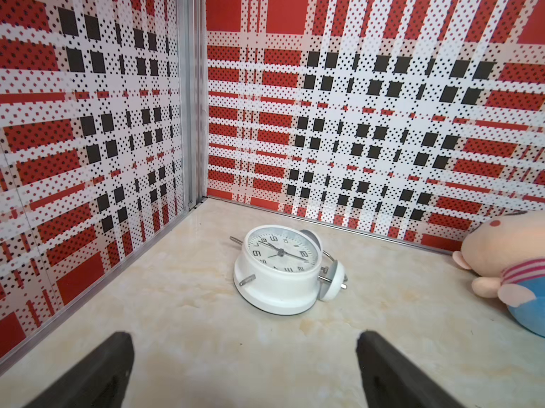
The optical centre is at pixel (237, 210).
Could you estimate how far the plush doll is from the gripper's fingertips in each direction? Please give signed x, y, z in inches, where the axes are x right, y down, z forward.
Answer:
[14.1, -0.1, 8.3]
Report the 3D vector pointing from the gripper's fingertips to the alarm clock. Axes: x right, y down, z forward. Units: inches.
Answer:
[1.7, 0.9, 6.7]
